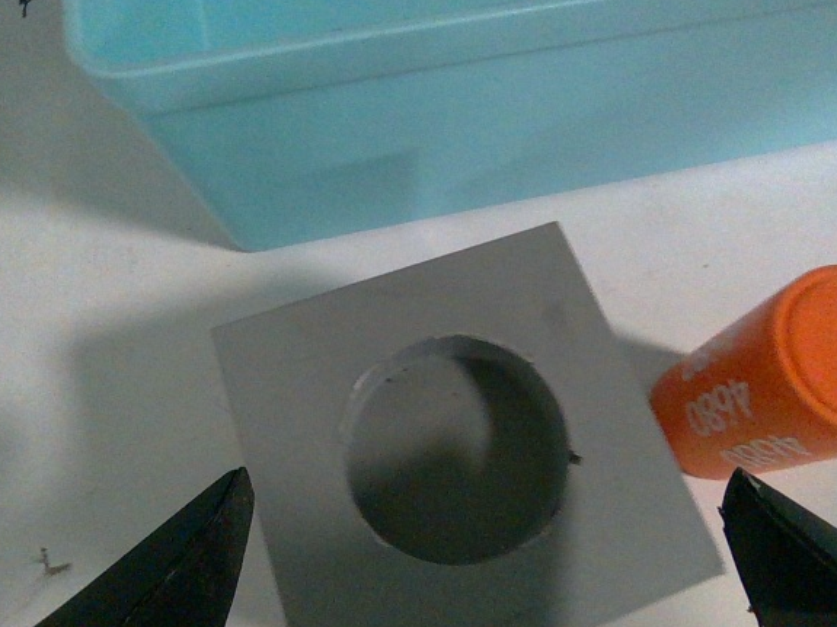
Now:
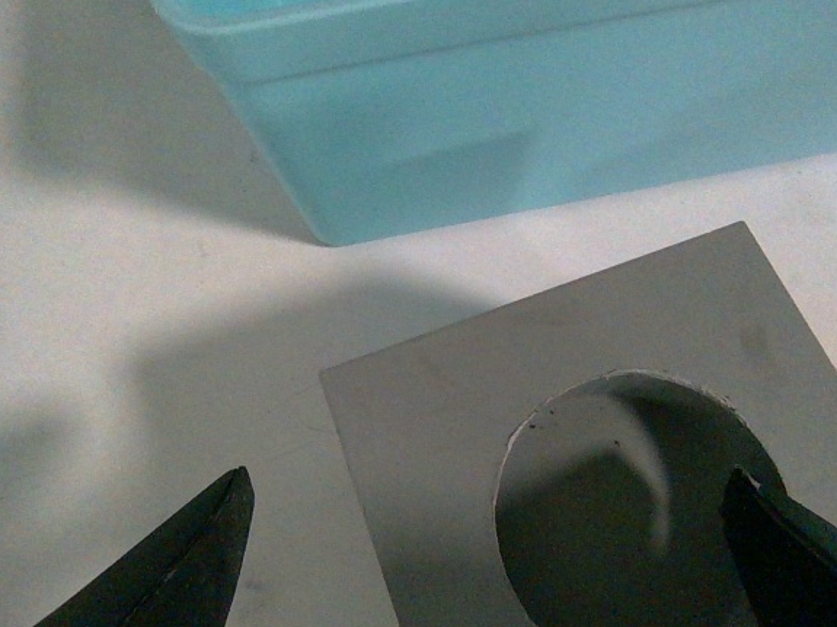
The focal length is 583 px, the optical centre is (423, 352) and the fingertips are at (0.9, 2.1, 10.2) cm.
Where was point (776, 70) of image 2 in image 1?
[622, 100]
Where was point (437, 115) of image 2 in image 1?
[325, 140]
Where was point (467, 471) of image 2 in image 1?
[326, 410]
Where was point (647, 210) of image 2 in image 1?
[525, 217]
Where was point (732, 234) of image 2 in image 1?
[545, 231]
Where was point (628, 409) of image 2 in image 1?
[463, 368]
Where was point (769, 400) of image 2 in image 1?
[560, 358]
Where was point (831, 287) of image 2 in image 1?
[674, 281]
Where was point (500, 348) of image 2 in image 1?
[355, 314]
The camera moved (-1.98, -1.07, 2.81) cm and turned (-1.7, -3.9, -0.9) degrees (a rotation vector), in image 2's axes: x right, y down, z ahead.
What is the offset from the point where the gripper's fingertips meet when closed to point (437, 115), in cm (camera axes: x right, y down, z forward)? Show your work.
Same point in image 1: (325, 140)
Lens distortion: small
Without the rotation = (325, 140) rotated by (1.7, 3.9, 0.9) degrees = (368, 121)
Disparity in x = 368 - 437 = -69 px
Pixels from centre = 368 - 423 = -55 px
Depth = (focal length × move right - pixels from centre × move ahead) / disparity = (583 × (-1.98) - (-55) × 2.81) / (-69) = (-1154.34 - (-154.55)) / (-69) = -999.79 / (-69) = 14.5 cm
Right of the camera = (x - centre x) × depth / focal length = (437 - 423) × 14.5 / 583 = 0.3 cm
Down from the camera = (y - centre y) × depth / focal length = (115 - 352) × 14.5 / 583 = -5.9 cm
From the fingertips = (right, down, depth) - fingertips = (0.3, -5.9, 14.5) - (0.9, 2.1, 10.2) = (-0.6, -8.0, 4.3) cm
Between the fingers? no
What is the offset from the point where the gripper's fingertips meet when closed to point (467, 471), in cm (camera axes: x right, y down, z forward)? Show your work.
Same point in image 1: (326, 410)
Lens distortion: small
Without the rotation = (326, 410) rotated by (1.7, 3.9, 0.9) degrees = (366, 391)
Disparity in x = 366 - 467 = -101 px
Pixels from centre = 366 - 423 = -57 px
Depth = (focal length × move right - pixels from centre × move ahead) / disparity = (583 × (-1.98) - (-57) × 2.81) / (-101) = (-1154.34 - (-160.17)) / (-101) = -994.17 / (-101) = 9.8 cm
Right of the camera = (x - centre x) × depth / focal length = (467 - 423) × 9.8 / 583 = 0.7 cm
Down from the camera = (y - centre y) × depth / focal length = (471 - 352) × 9.8 / 583 = 2.0 cm
From the fingertips = (right, down, depth) - fingertips = (0.7, 2.0, 9.8) - (0.9, 2.1, 10.2) = (-0.2, -0.1, -0.4) cm
Between the fingers? yes
